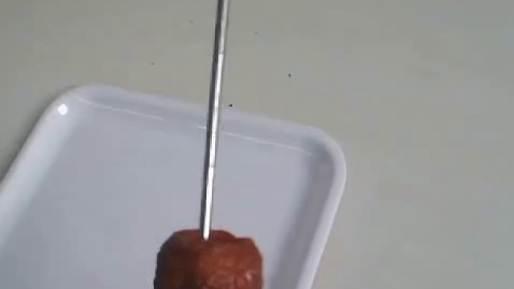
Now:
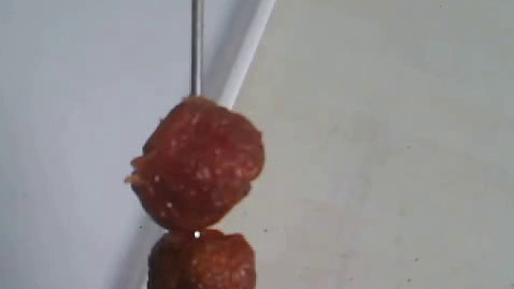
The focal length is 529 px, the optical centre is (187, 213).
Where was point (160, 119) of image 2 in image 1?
out of view
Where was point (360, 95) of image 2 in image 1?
[422, 286]
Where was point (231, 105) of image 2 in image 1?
out of view
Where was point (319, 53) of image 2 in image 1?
[382, 244]
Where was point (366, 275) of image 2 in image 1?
out of view
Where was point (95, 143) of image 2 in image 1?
out of view
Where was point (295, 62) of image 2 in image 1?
[360, 253]
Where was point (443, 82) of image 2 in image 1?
[498, 278]
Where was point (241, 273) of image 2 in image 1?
moved
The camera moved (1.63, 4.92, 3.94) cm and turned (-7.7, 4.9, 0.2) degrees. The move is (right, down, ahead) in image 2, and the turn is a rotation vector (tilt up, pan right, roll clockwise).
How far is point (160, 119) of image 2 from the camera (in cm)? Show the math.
Match in image 1: out of view, so can't triangulate
Depth by eye ~ 23.2 cm
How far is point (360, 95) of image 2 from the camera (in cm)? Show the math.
Match in image 1: (422, 286)
Lens distortion: small
With the camera's turn undone = (422, 286) rotated by (7.7, -4.9, -0.2) degrees = (368, 212)
Disparity in y = 212 - 95 = 117 px
Pixels from centre = 212 - 213 = -1 px
Depth = (focal length * move down - pixels from centre * move ahead) / disparity = (529 * 4.92 - (-1) * 3.94) / 117 = (2602.68 - (-3.94)) / 117 = 2606.62 / 117 = 22.3 cm
